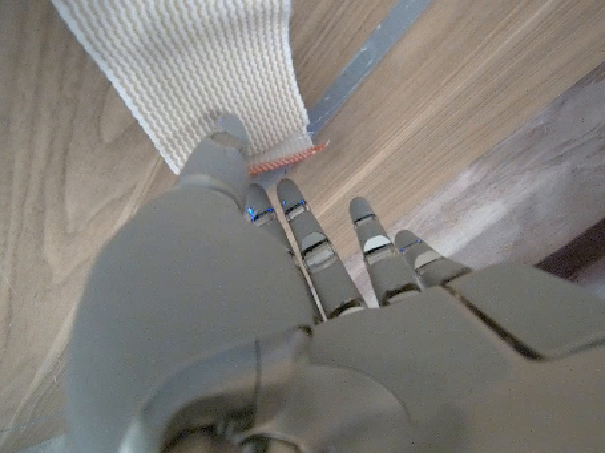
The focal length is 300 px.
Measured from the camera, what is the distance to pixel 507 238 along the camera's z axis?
0.335 m

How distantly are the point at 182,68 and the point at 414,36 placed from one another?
129 mm

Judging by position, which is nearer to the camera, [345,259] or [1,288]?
[1,288]

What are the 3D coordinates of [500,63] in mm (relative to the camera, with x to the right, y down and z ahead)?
(150, -114, 230)

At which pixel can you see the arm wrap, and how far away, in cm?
(201, 71), 12.9 cm

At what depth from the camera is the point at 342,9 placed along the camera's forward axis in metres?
0.142

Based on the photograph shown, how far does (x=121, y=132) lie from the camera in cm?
14.1

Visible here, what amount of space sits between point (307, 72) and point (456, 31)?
0.100 meters

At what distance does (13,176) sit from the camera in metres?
0.135

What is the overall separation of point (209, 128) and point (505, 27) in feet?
0.666

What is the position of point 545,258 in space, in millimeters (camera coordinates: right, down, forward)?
(251, 31, 306)

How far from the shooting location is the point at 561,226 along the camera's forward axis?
30.1 cm

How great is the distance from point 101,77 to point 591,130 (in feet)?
1.342

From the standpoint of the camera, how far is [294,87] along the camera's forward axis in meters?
0.155

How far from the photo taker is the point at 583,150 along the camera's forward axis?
0.300 metres

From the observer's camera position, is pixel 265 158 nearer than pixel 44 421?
Yes

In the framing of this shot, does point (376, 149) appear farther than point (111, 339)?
Yes

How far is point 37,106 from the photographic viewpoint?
0.117 metres
